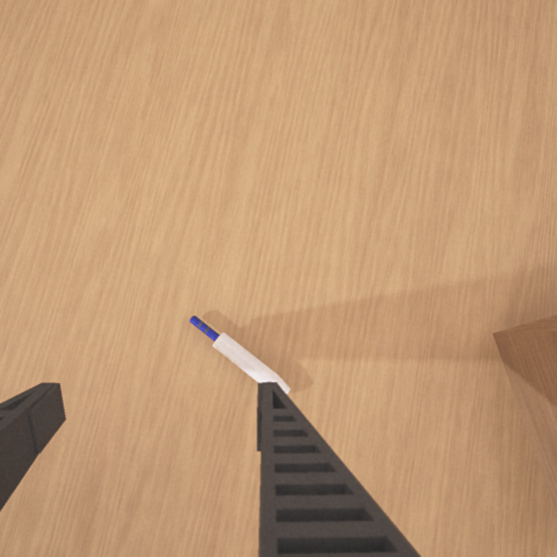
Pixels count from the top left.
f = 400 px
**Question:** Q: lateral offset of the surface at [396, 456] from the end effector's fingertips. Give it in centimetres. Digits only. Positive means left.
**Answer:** -9

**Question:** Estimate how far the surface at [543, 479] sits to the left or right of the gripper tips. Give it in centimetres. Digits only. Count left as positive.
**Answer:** -14

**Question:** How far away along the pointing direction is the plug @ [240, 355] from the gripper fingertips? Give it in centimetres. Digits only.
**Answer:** 3

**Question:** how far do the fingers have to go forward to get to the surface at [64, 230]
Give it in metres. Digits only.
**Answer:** 0.06

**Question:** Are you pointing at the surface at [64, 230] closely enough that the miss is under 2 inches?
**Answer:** no

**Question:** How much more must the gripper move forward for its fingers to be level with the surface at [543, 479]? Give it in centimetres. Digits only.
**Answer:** 1

